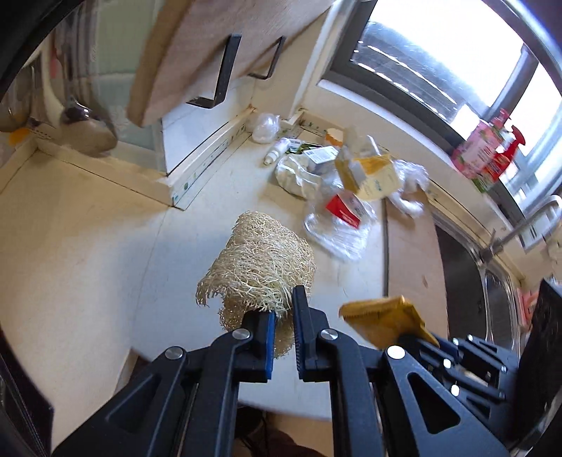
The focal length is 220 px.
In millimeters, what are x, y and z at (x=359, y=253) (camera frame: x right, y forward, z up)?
(118, 306, -23)

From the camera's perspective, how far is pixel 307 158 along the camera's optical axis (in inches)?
13.52

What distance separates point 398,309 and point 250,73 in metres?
0.33

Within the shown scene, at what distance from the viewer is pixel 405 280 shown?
29.6cm

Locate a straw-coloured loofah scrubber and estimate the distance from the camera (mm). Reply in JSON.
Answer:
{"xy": [260, 264], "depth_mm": 120}

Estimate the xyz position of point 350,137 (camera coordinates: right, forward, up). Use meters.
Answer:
(0.098, 0.265, 0.139)

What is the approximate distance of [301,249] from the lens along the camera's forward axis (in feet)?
0.52

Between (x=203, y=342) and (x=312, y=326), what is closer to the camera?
(x=312, y=326)

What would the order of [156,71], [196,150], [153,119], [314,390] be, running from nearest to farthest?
[156,71], [153,119], [314,390], [196,150]

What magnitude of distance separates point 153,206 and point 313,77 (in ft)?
1.36

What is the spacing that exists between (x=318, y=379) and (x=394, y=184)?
362 millimetres

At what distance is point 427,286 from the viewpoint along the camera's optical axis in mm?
305

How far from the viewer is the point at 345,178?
0.31m

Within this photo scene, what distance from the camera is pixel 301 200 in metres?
0.33

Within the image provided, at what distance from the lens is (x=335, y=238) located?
1.010 feet

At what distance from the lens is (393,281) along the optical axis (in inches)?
11.38

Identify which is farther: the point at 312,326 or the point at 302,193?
the point at 302,193

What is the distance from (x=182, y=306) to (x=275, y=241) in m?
0.14

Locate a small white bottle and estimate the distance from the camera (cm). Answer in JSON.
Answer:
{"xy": [278, 151], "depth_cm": 35.3}
